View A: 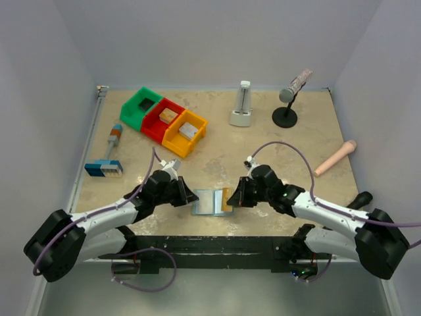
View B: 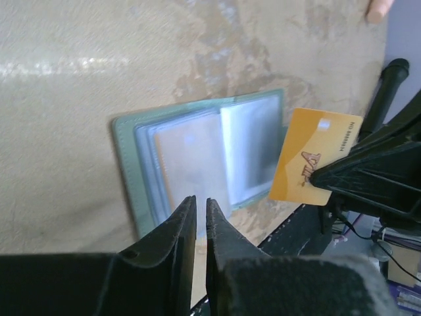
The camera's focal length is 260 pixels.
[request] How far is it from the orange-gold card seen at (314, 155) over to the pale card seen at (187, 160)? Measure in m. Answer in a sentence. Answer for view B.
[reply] The segment joining the orange-gold card seen at (314, 155) and the pale card seen at (187, 160) has a length of 0.105 m.
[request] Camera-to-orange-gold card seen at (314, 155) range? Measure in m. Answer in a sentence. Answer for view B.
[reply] The distance between the camera and the orange-gold card seen at (314, 155) comes out to 0.210 m.
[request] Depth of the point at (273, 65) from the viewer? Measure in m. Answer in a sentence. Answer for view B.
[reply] From where the picture was taken, the point at (273, 65) is about 0.261 m away.
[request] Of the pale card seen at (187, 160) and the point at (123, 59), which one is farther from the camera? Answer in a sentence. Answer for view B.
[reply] Of the point at (123, 59) and the pale card seen at (187, 160), the one farther from the camera is the pale card seen at (187, 160).
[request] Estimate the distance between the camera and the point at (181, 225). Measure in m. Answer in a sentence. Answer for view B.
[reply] Looking through the camera, the point at (181, 225) is about 0.098 m away.
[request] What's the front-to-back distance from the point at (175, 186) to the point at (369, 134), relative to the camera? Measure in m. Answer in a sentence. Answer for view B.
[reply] The extra depth of the point at (369, 134) over the point at (175, 186) is 0.324 m.
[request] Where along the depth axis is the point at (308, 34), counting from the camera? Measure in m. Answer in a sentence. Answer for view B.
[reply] From where the picture was taken, the point at (308, 34) is about 0.305 m away.
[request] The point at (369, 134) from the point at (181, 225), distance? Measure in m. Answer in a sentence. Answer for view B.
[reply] The vector from the point at (369, 134) to the point at (181, 225) has a length of 0.520 m.
